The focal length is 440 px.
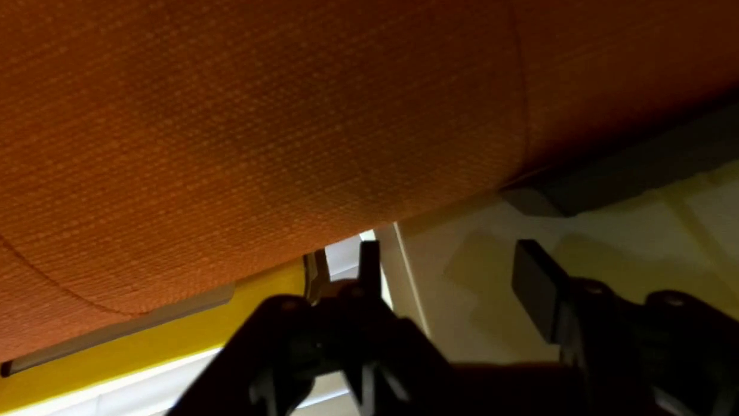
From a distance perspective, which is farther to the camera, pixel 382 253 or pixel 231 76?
pixel 382 253

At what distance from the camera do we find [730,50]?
141 millimetres

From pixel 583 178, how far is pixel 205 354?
192 millimetres

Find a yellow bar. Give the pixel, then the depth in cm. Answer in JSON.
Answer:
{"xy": [224, 323], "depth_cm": 21.9}

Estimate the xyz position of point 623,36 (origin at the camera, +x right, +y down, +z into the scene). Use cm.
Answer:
(7.8, -5.3, 13.5)

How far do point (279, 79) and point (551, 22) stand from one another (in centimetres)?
8.5

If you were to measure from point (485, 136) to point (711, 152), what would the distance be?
0.259 ft

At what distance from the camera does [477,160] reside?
15.8cm

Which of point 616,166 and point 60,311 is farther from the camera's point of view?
point 60,311

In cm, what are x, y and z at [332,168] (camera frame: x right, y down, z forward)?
(-1.3, -1.4, 15.3)

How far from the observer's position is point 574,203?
16.1 cm

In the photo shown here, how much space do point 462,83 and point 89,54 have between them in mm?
116

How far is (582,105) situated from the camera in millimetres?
148

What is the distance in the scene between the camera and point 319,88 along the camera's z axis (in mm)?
138

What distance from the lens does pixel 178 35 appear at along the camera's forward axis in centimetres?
13.2

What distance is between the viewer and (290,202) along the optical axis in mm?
160

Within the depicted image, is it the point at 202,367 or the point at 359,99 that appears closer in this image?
the point at 359,99

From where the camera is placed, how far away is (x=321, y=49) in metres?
0.13
